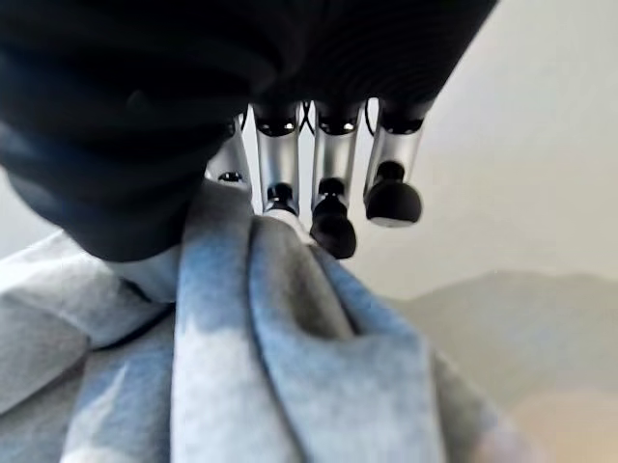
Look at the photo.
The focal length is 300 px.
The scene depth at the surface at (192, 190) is 7 cm.
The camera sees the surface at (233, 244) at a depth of 7 cm.
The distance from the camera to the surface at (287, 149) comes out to 14 cm.
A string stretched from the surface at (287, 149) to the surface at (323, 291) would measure 9 cm.
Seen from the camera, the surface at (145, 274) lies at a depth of 8 cm.
